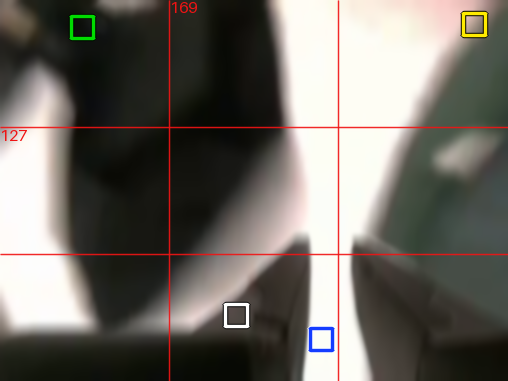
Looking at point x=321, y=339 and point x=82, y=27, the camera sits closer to point x=321, y=339.
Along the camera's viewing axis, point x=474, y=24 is 0.29 m out.
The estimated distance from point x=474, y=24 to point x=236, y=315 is 0.34 m.
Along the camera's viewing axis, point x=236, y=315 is 0.06 m out.
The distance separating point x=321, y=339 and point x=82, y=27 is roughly 0.38 m.
